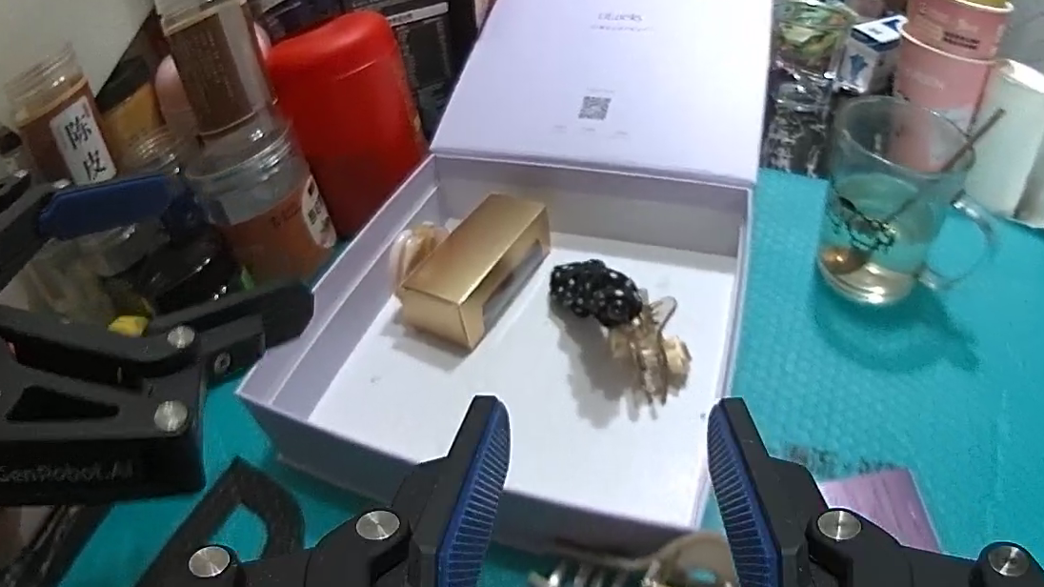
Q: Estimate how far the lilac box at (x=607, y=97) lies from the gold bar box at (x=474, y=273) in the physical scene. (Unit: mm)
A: 152
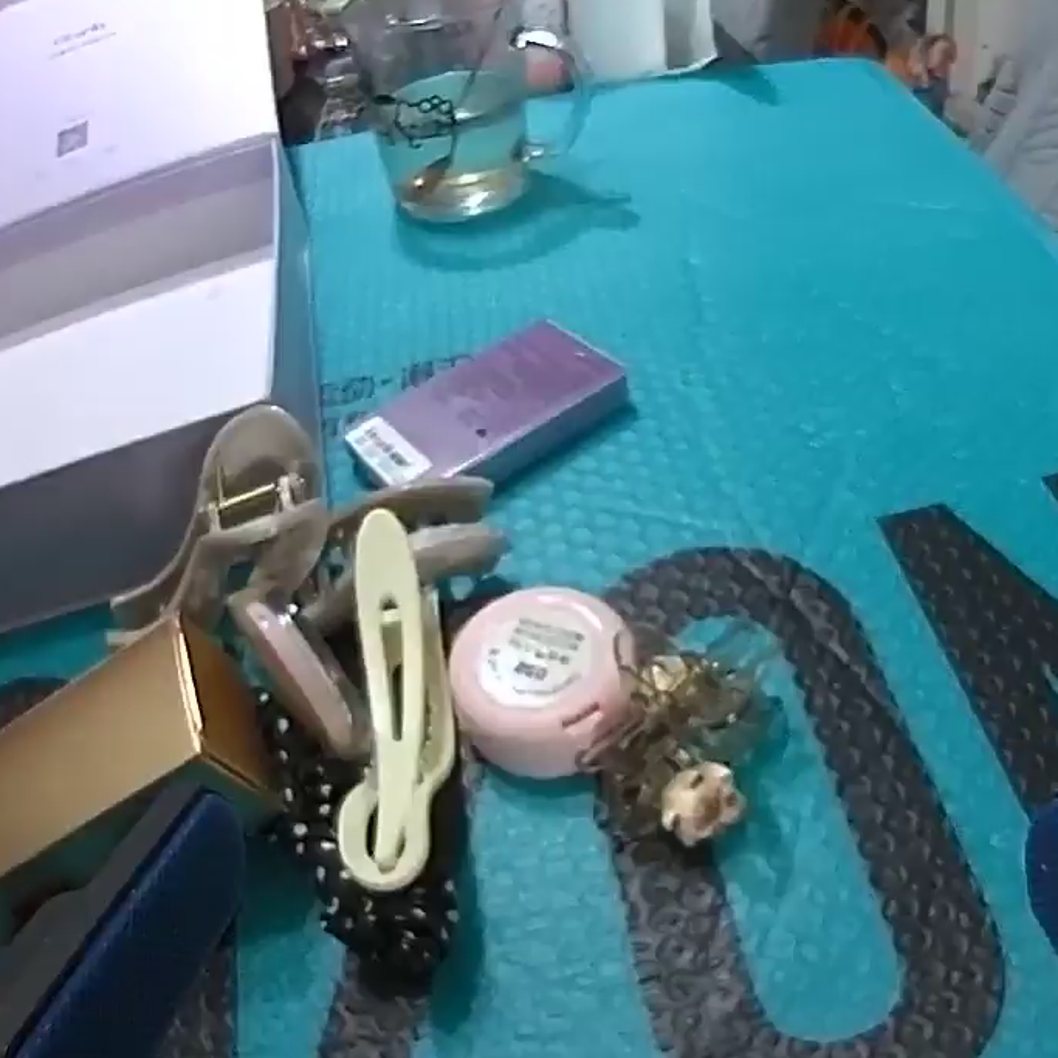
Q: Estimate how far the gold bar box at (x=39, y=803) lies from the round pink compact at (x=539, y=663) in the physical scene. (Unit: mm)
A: 131
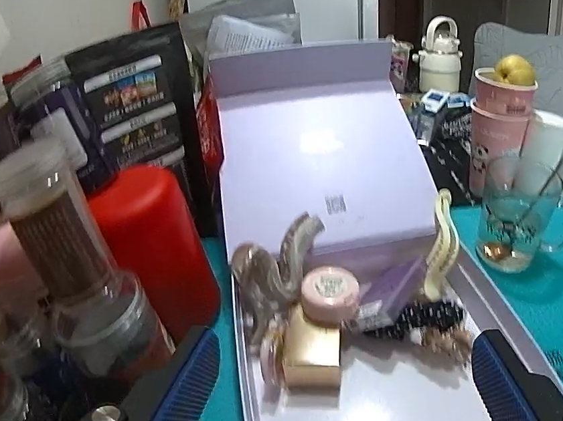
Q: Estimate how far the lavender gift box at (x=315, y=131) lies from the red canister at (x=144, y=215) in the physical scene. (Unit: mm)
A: 224
